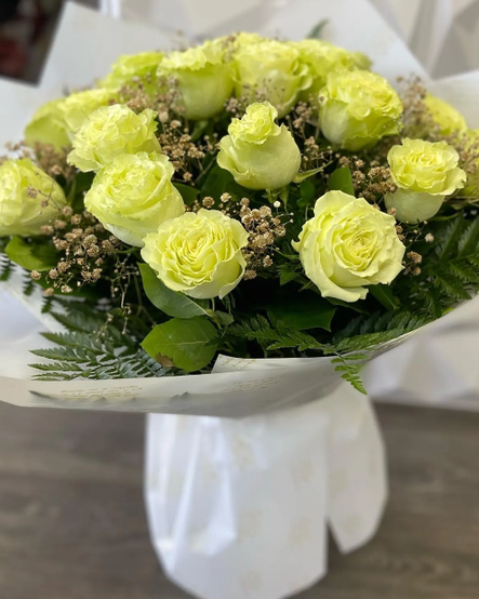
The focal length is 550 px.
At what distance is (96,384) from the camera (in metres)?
0.38

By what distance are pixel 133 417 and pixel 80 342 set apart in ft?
1.84

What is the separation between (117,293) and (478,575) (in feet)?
2.03

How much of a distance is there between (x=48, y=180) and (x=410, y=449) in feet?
2.41

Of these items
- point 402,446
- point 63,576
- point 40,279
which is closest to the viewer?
point 40,279

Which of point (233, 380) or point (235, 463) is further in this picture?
point (235, 463)

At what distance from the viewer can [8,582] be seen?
2.48 feet

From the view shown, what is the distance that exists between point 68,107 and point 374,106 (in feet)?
0.87

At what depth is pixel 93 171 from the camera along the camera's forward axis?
0.47 meters

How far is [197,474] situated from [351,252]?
0.42 m

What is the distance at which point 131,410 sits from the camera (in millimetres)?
435

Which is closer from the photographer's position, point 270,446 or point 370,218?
point 370,218

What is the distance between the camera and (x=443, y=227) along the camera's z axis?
0.46 metres

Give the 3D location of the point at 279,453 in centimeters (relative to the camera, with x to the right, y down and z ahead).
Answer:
(5, 17, 62)

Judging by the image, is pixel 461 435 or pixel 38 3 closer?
pixel 461 435

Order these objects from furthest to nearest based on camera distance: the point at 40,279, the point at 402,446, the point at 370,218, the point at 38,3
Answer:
the point at 38,3, the point at 402,446, the point at 40,279, the point at 370,218

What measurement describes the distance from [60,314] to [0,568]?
1.56ft

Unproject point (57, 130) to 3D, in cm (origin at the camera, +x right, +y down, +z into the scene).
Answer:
(-18, -16, 53)

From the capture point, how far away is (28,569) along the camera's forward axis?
2.52 ft

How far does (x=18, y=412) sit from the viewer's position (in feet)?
3.18

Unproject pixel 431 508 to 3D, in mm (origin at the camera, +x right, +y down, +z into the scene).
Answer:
(289, 314, 823)

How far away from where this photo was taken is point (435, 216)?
468mm

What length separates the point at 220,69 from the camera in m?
0.46
